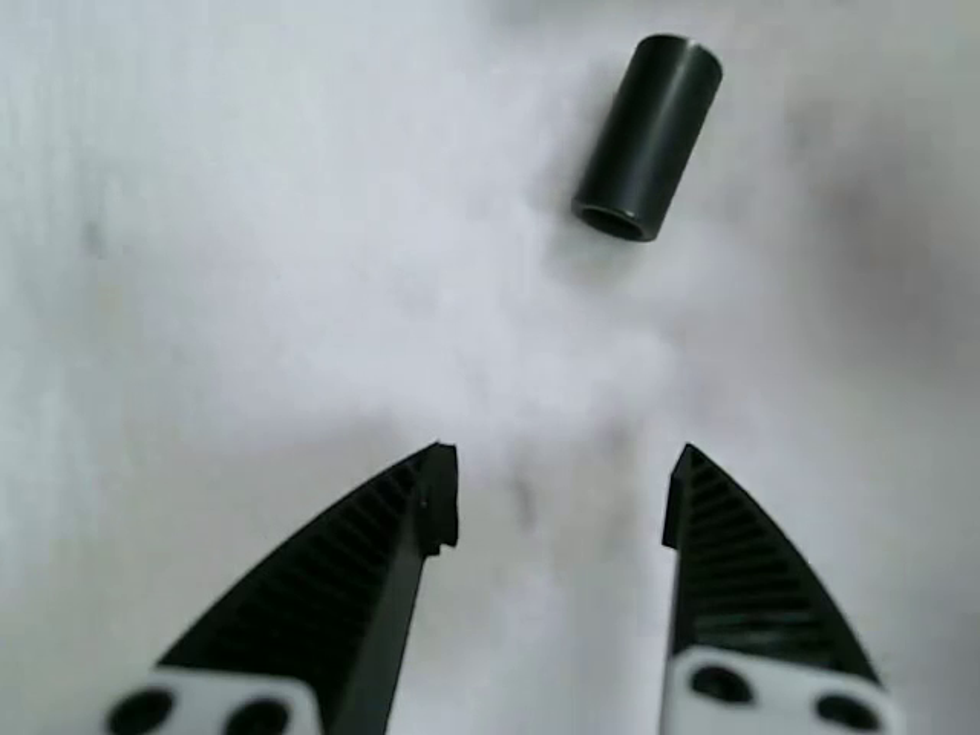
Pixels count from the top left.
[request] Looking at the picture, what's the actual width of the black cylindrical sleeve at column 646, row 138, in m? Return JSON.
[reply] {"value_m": 0.017}
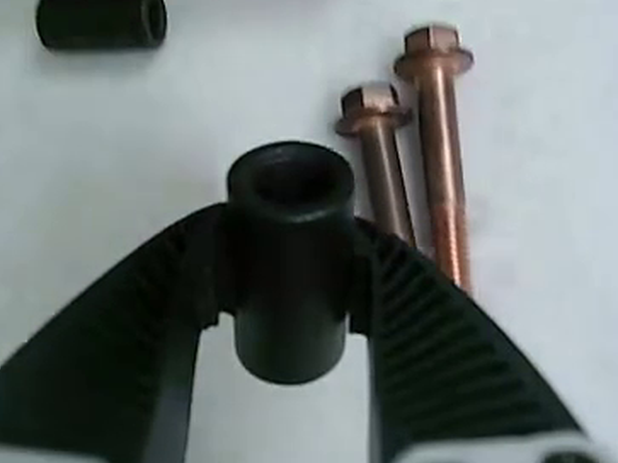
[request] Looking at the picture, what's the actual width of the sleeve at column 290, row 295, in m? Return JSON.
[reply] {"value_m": 0.020}
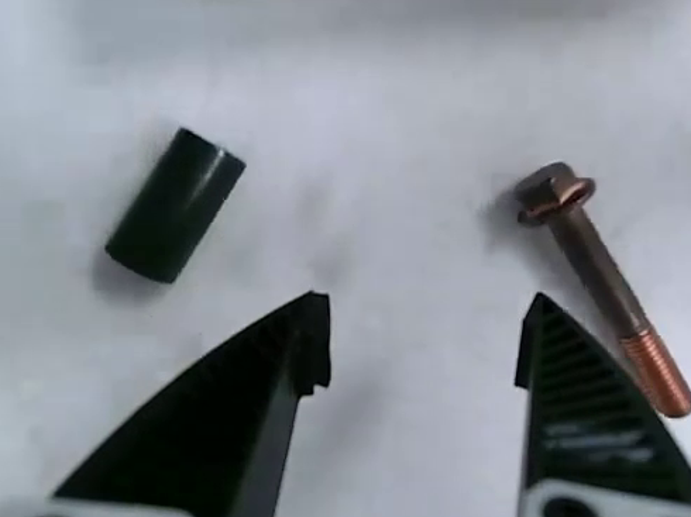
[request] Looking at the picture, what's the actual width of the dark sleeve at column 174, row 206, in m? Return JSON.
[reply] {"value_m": 0.019}
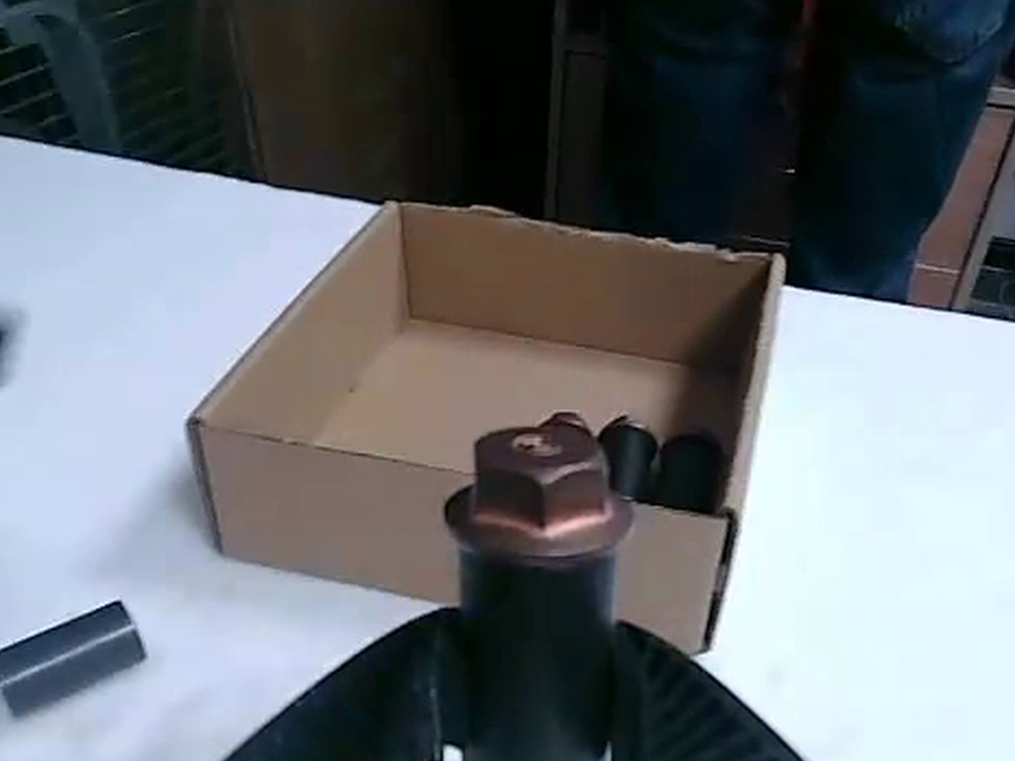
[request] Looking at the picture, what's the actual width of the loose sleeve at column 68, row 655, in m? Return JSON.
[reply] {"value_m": 0.018}
